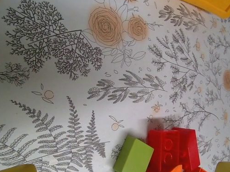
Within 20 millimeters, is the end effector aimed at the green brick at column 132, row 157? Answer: no
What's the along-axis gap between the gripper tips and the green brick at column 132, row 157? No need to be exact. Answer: about 72 millimeters
